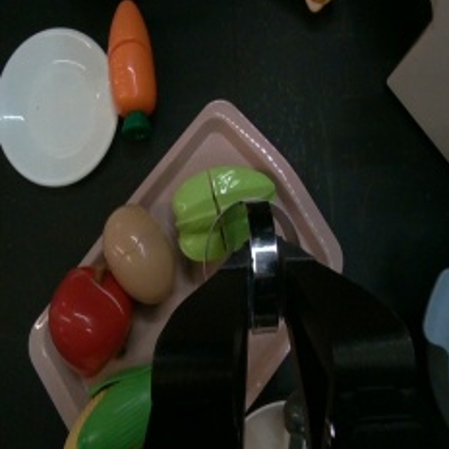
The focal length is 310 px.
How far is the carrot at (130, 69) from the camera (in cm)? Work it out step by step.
Actual span ≈ 3.1 cm
Edge pixels: (111, 72), (153, 67)
Span in pixels = √((153 − 111)² + (72 − 67)²) = 42 px
Distance = focal length × actual span / span in pixels = 310 × 3.1 / 42 = 22.9 cm
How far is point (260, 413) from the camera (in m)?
0.23
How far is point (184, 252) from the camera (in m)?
0.23
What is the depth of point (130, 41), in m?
0.23
